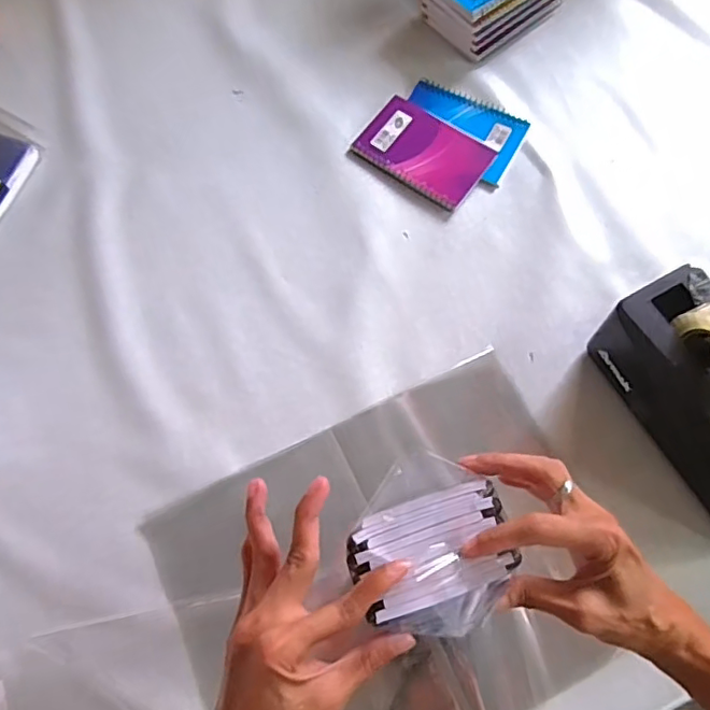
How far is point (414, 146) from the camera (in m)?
0.612
